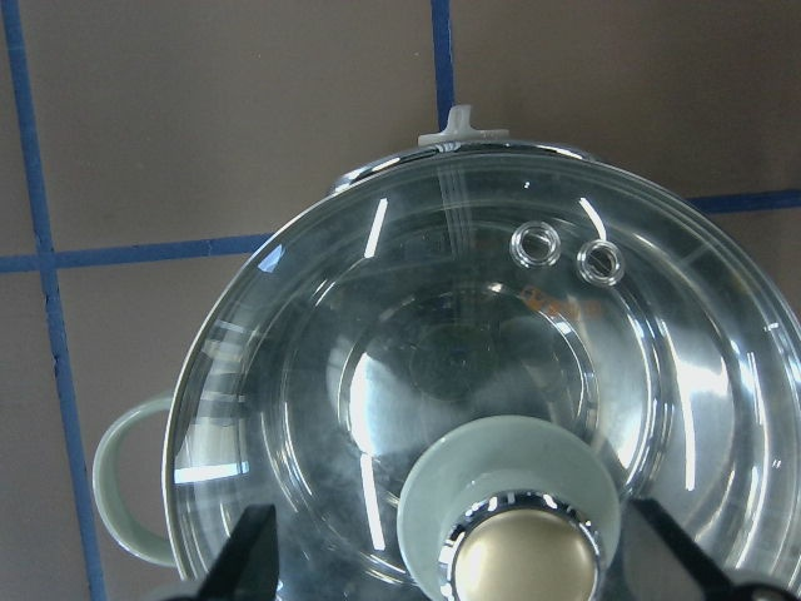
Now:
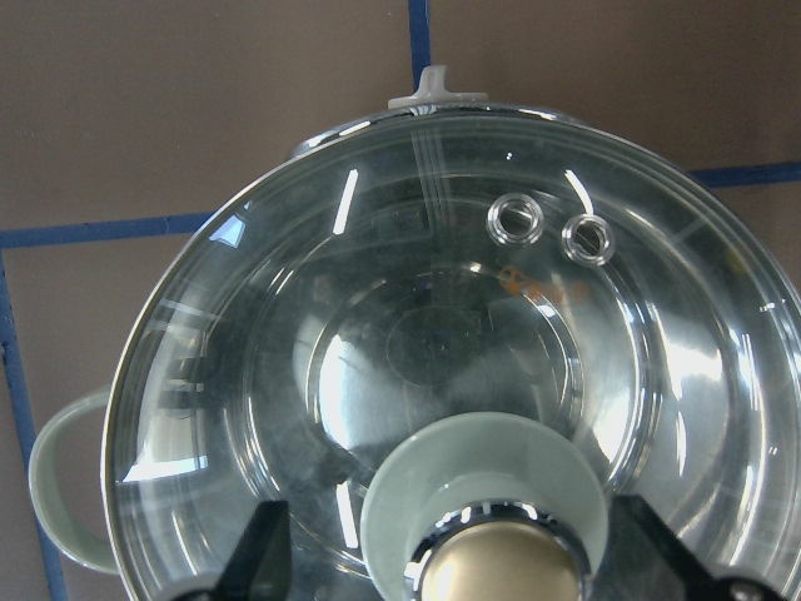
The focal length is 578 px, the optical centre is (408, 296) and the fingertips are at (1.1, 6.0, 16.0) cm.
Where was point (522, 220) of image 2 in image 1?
[542, 245]
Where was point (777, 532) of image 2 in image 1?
[779, 542]
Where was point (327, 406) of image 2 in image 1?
[356, 416]
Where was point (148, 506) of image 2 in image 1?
[200, 505]
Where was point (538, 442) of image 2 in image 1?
[558, 442]
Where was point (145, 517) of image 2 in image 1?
[198, 515]
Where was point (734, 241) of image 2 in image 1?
[735, 265]
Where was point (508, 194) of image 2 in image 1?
[529, 222]
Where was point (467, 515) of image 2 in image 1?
[494, 504]
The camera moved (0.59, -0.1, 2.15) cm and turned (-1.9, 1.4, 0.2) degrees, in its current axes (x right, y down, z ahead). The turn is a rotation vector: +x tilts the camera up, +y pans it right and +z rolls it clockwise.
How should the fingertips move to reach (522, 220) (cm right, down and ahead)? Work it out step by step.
Same point in image 1: (542, 245)
Lens distortion: small
Corrected for the turn = (542, 245) rotated by (1.9, -1.4, -0.2) degrees = (527, 226)
Disparity in y = 226 − 220 = 6 px, too small to triangulate
Depth by eye ≈ 21.6 cm
Right of the camera = (x − centre x) × depth ÷ focal length = (522 − 408) × 21.6 ÷ 578 = 4.3 cm
Down from the camera = (y − centre y) × depth ÷ focal length = (220 − 296) × 21.6 ÷ 578 = -2.8 cm
From the fingertips = (right, down, depth) − fingertips = (4.3, -2.8, 21.6) − (1.1, 6.0, 16.0) = (3.2, -8.8, 5.6) cm
If I closed now, would that point be between the fingertips? no
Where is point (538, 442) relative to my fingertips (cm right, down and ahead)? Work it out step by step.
Same point in image 1: (558, 442)
Lens distortion: small
Corrected for the turn = (558, 442) rotated by (1.9, -1.4, -0.2) degrees = (542, 420)
Disparity in y = 420 − 442 = -22 px
Pixels from centre = 420 − 296 = 124 px
Depth = (focal length × move down − pixels from centre × move ahead) ÷ disparity = (578 × (-0.1) − 124 × 2.15) ÷ (-22) = (-57.8 − 266.6) ÷ (-22) = -324.4 ÷ (-22) = 14.7 cm
Right of the camera = (x − centre x) × depth ÷ focal length = (538 − 408) × 14.7 ÷ 578 = 3.3 cm
Down from the camera = (y − centre y) × depth ÷ focal length = (442 − 296) × 14.7 ÷ 578 = 3.7 cm
From the fingertips = (right, down, depth) − fingertips = (3.3, 3.7, 14.7) − (1.1, 6.0, 16.0) = (2.2, -2.3, -1.3) cm
If I closed now, would that point be between the fingertips? no
